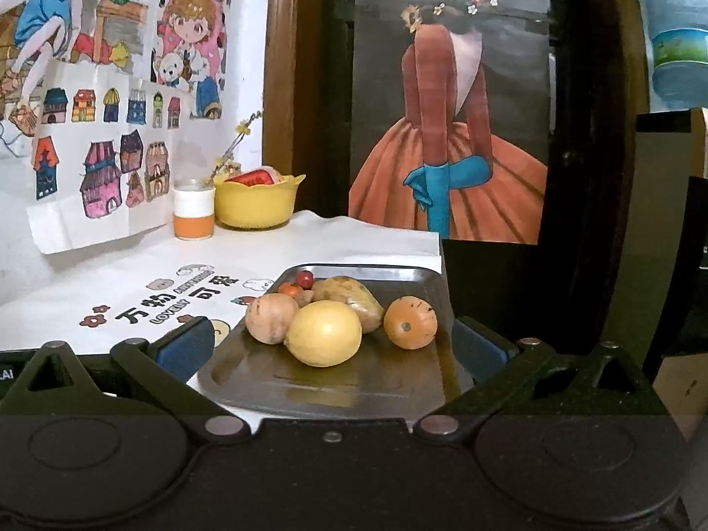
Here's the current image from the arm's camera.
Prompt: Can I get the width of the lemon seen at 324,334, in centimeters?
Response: 5.7

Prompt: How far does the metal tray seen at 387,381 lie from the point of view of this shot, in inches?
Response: 10.6

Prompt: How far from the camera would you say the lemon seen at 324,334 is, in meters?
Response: 0.276

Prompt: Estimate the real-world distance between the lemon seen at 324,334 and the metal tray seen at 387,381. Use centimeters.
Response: 6.3

